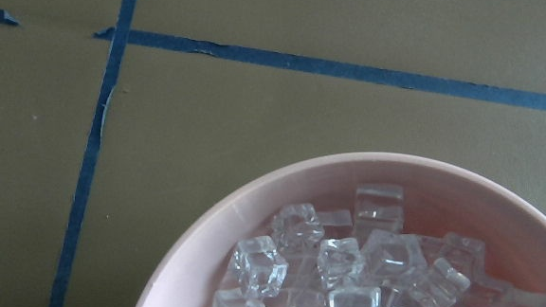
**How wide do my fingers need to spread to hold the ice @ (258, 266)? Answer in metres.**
0.023

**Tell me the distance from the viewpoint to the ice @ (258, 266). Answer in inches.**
8.5

